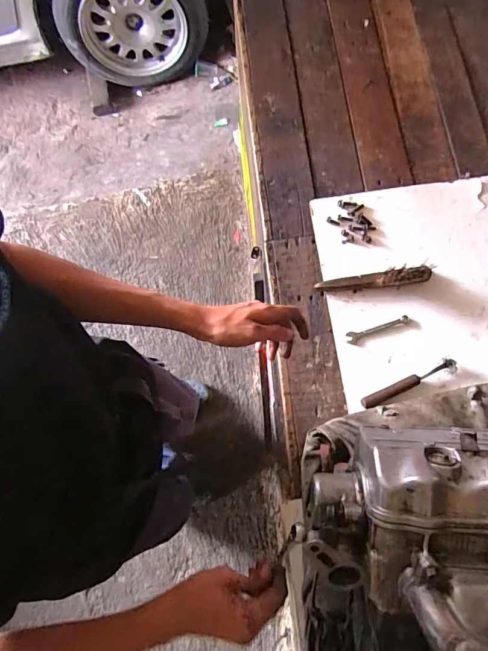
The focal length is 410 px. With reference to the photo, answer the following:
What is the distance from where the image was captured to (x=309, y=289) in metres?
0.76

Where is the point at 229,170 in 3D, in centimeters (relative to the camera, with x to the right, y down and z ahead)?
(-5.5, -58.6, 155.7)

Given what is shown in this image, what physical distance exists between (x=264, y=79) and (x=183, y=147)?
861 millimetres

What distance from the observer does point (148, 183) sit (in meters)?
1.62

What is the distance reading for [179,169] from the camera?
165.1cm

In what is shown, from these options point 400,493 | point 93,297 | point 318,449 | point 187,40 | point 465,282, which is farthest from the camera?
point 187,40

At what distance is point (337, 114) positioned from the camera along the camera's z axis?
0.88 m

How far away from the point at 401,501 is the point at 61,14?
183.6cm

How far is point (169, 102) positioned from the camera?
174.7cm

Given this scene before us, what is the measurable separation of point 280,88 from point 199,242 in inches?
26.06

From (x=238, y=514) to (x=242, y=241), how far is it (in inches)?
35.70

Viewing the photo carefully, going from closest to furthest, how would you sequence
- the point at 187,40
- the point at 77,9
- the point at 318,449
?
the point at 318,449
the point at 77,9
the point at 187,40

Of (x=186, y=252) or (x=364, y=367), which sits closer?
(x=364, y=367)

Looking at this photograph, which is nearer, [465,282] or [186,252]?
[465,282]

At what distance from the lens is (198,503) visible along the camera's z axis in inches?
49.93

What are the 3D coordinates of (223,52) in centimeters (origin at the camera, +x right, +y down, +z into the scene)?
(-8.4, -111.3, 167.8)

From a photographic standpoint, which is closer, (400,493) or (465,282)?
(400,493)

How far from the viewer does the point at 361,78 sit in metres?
0.89

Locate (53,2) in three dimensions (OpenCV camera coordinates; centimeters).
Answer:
(-65.9, -111.4, 141.6)

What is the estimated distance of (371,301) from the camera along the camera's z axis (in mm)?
751

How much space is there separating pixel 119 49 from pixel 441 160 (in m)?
1.37

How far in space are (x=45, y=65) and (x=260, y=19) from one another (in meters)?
1.25

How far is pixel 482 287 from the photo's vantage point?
75.1cm
